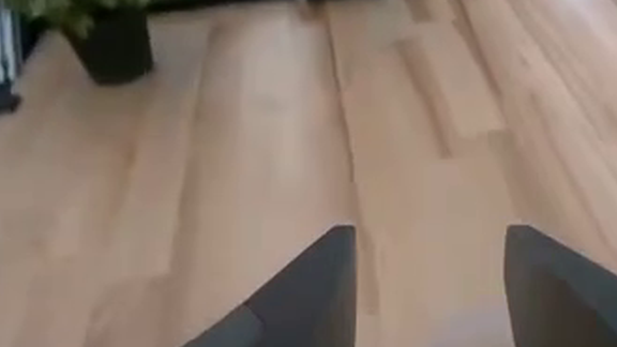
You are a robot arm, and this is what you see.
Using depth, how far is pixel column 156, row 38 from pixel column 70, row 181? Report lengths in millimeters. Pixel column 70, row 181 lies at a distance from pixel column 156, row 38 of about 237 mm.
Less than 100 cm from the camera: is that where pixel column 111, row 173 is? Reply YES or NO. YES
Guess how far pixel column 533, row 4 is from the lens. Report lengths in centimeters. Pixel column 533, row 4 appears at a camera distance of 66.3 cm.
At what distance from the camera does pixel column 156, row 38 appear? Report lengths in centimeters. From the viewpoint of this photo, pixel column 156, row 38 is 70.6 cm away.
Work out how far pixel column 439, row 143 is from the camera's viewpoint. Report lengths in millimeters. Pixel column 439, row 143 sits 502 mm from the camera.
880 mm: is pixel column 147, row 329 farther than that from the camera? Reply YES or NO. NO
